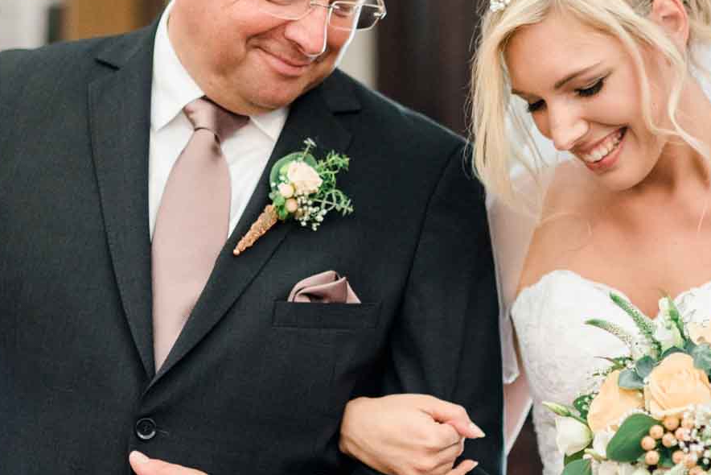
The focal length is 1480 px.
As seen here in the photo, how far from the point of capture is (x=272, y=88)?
6.57 feet

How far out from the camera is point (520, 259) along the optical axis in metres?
2.31

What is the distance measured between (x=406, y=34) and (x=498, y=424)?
187cm

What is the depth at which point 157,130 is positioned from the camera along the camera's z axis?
205cm

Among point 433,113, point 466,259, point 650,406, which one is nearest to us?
point 650,406

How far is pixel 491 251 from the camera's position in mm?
2136

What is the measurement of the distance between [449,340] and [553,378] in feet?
0.81

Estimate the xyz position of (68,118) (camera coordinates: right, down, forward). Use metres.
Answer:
(-0.38, -0.16, 2.02)

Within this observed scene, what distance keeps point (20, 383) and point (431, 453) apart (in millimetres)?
536

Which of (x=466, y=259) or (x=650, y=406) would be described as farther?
(x=466, y=259)

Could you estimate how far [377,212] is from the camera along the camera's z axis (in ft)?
6.62

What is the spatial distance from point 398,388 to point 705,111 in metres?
0.65

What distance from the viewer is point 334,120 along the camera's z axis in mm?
2075

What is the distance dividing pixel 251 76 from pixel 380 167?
219 millimetres

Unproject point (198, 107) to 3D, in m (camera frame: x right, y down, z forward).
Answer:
(-0.21, -0.18, 2.04)

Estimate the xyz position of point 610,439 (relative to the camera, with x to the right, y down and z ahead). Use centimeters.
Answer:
(30, 24, 171)

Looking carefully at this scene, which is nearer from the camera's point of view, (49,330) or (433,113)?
(49,330)

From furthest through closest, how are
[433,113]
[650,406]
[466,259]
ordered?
1. [433,113]
2. [466,259]
3. [650,406]

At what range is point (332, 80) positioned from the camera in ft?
6.94

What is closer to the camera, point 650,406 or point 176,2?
point 650,406

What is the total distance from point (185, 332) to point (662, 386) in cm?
60

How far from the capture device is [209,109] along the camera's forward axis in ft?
6.70

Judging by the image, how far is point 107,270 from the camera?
1.91 m
